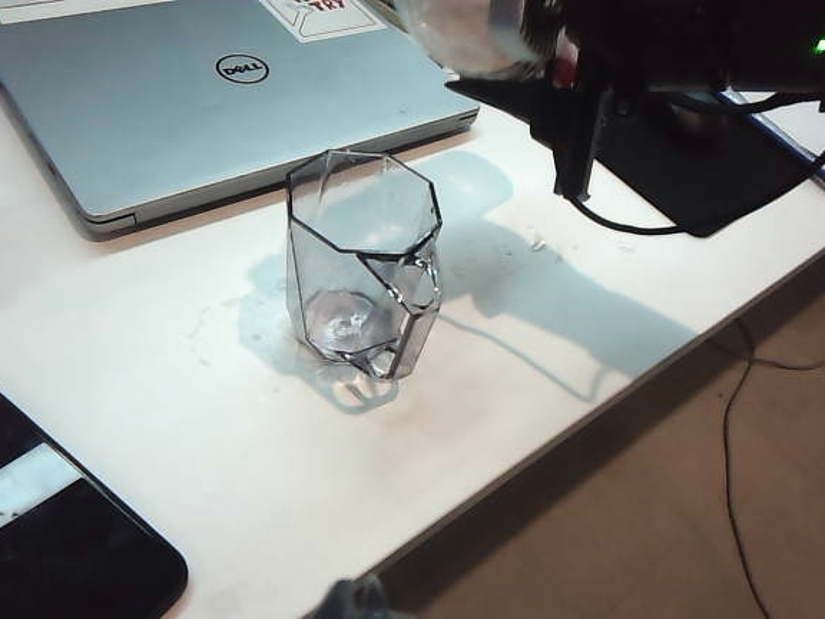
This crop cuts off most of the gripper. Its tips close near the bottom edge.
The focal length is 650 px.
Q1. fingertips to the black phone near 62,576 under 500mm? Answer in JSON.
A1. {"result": true}

